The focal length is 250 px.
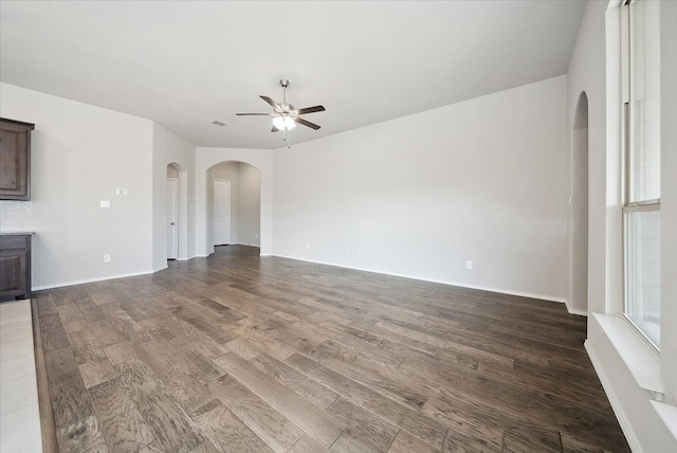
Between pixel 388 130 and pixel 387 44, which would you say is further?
pixel 388 130

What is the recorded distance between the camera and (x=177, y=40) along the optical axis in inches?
98.2

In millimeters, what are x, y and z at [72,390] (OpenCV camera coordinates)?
(-1708, 1049, 1602)

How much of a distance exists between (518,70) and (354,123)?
259 centimetres

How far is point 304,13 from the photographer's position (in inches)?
84.5

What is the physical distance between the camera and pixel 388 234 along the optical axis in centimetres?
473

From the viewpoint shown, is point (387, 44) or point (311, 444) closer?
point (311, 444)

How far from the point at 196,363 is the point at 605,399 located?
272 centimetres

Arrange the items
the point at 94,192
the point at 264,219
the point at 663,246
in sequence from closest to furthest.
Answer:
the point at 663,246, the point at 94,192, the point at 264,219

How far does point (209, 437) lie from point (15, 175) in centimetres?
445

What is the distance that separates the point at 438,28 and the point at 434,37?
119 mm

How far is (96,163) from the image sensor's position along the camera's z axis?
13.5 feet

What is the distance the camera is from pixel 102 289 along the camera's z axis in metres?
3.73

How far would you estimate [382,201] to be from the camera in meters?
4.79

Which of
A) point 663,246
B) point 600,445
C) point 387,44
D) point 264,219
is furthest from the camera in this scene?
point 264,219

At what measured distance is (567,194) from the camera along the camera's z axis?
122 inches

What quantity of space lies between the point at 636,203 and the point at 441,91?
9.04 feet

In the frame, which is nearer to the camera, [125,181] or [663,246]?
[663,246]

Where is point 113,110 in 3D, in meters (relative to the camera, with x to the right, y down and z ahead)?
(-3.82, -1.97, 4.24)

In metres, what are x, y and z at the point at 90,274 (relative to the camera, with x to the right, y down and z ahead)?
(-4.11, 0.80, 4.13)

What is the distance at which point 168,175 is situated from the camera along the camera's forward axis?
237 inches

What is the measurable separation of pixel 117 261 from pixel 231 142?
11.0 feet

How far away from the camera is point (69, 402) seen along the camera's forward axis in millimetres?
1493
